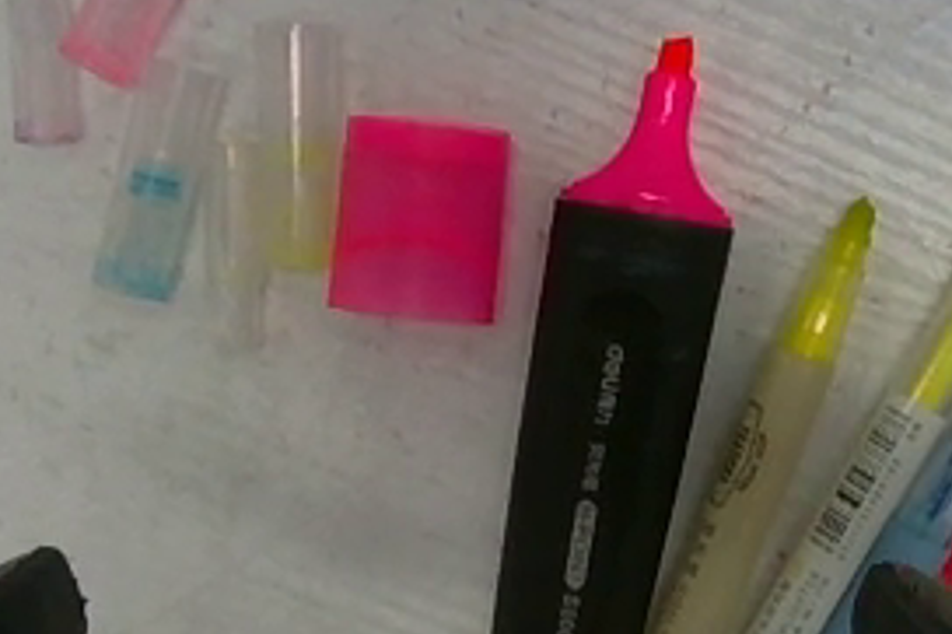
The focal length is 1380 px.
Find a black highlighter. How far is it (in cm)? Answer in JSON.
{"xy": [607, 443], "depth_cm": 21.1}
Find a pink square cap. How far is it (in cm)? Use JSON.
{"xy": [418, 215], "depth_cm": 21.1}
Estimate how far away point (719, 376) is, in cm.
22.0
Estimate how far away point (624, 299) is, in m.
0.21
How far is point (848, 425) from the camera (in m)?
0.22
